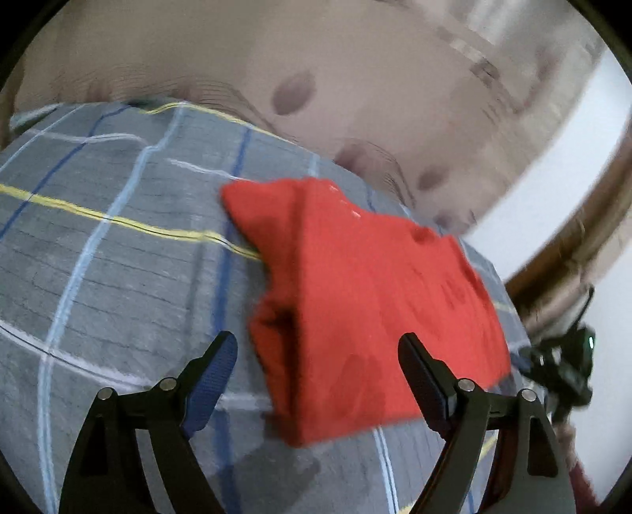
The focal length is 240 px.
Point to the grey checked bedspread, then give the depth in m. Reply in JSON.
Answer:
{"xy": [118, 245], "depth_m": 0.129}

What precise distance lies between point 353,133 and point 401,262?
22.3cm

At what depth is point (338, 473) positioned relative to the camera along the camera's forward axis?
0.113 m

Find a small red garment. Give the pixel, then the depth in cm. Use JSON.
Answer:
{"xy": [367, 300], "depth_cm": 18.2}

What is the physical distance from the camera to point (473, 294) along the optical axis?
319 mm

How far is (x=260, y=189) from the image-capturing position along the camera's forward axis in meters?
0.208

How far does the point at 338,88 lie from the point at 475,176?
1.060ft

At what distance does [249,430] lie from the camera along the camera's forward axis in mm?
111

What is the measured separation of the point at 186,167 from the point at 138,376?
203 millimetres

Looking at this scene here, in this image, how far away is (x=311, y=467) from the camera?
0.110 metres

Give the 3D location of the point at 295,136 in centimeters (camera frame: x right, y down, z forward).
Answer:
(-3.2, -20.4, 34.3)

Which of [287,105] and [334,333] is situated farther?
[287,105]

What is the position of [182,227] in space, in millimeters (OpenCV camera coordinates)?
(-103, -30, 167)

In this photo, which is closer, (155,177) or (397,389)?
(397,389)

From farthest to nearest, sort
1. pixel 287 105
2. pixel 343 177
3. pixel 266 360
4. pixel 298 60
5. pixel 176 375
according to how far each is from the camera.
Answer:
pixel 343 177, pixel 287 105, pixel 298 60, pixel 266 360, pixel 176 375

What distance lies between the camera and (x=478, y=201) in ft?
1.501

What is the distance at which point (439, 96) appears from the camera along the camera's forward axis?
0.872ft

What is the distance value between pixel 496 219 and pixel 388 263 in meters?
0.502

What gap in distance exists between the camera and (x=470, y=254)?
52.3 centimetres
